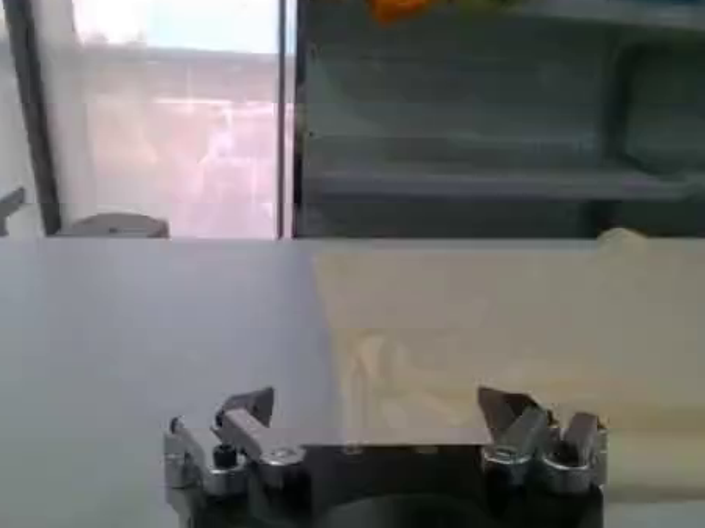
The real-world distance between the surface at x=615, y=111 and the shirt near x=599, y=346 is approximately 1.313 m.
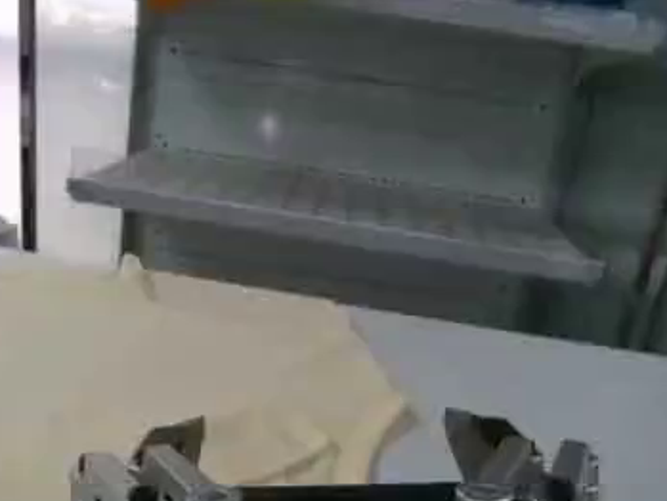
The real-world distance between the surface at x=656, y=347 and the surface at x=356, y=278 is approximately 0.633 m.
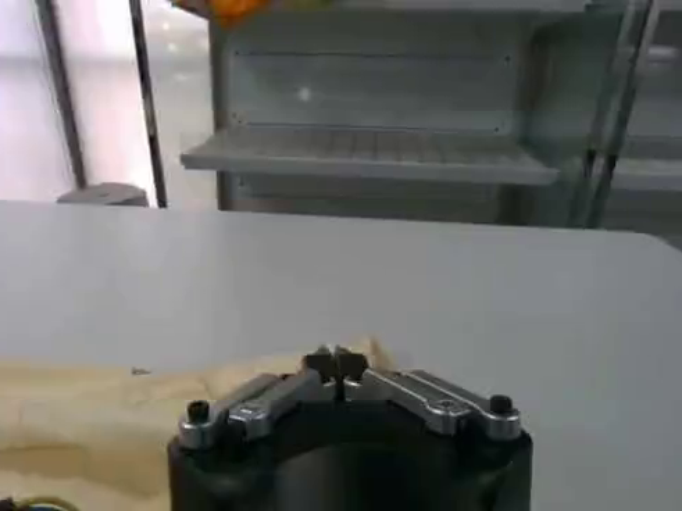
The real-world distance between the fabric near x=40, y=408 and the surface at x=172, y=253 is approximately 0.225 m.
